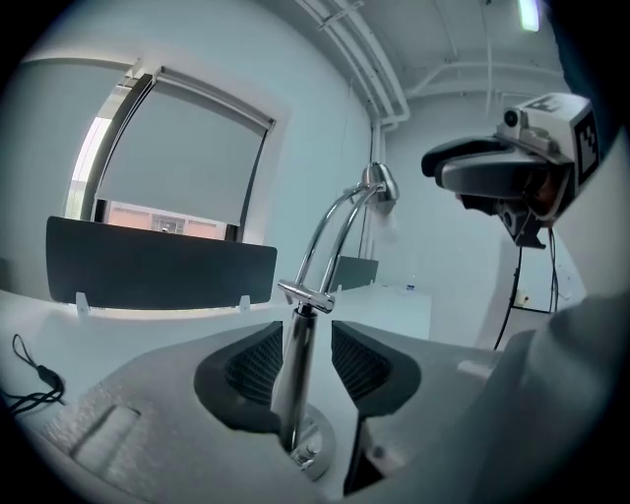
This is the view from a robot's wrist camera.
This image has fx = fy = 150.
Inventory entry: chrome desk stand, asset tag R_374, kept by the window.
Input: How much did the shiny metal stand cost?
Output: The photo doesn't show what the metal stand cost.
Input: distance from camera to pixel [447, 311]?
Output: 42.9 inches
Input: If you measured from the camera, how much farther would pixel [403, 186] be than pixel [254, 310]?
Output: 35.9 inches
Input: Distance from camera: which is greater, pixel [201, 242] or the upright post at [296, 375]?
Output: Pixel [201, 242]
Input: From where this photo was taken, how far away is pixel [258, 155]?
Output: 29.7 inches
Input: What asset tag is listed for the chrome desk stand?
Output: R_374
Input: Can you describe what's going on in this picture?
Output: A fisheye view shows a pale room with a white desk, a dark divider panel and a window with a grey blind. A shiny metal stand with two curved arms rises in the middle, between two dark ribbed gripper fingers. On the right, another black and white device with a patterned marker hangs in view.
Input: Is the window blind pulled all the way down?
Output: No, it is lowered most of the way, leaving a gap at the bottom.
